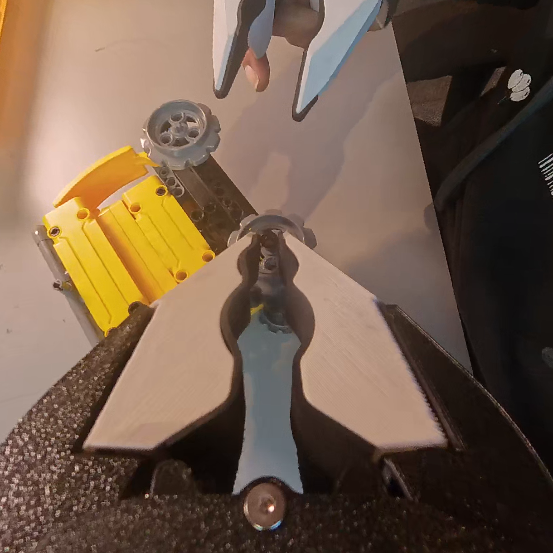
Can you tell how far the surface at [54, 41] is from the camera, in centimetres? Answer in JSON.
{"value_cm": 34.9}
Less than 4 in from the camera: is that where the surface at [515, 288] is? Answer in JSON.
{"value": false}
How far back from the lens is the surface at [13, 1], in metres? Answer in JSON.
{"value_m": 0.361}
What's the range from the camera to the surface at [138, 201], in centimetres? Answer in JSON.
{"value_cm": 19.6}
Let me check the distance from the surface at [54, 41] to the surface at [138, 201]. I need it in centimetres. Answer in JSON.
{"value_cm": 27.7}
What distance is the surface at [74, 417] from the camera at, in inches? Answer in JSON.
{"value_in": 2.7}
